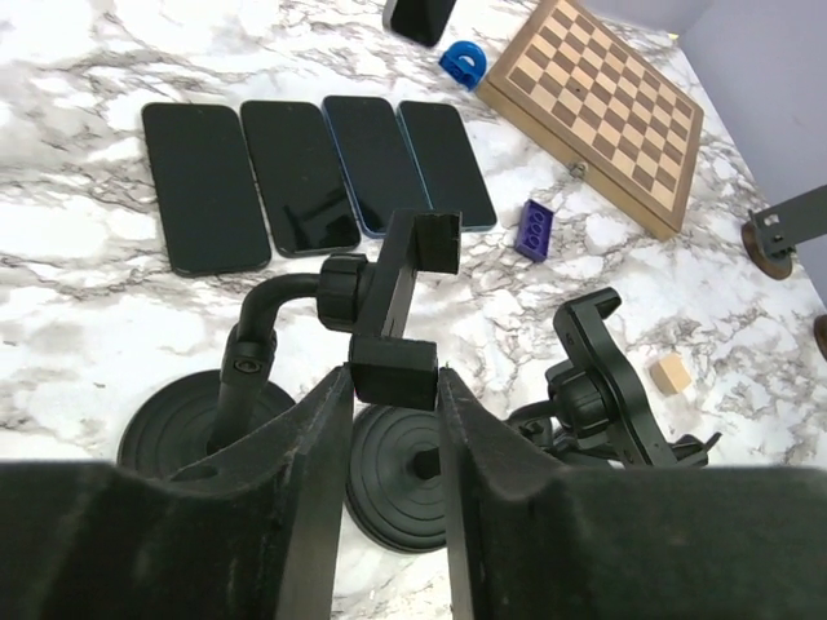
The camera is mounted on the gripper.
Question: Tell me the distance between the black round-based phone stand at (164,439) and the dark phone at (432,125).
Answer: Estimated: 14.7 inches.

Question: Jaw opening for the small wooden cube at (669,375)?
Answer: Probably around 1.3 inches.

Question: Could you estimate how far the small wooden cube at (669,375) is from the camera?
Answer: It's 19.6 inches away.

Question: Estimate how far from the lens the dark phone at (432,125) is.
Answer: Roughly 19.9 inches from the viewpoint.

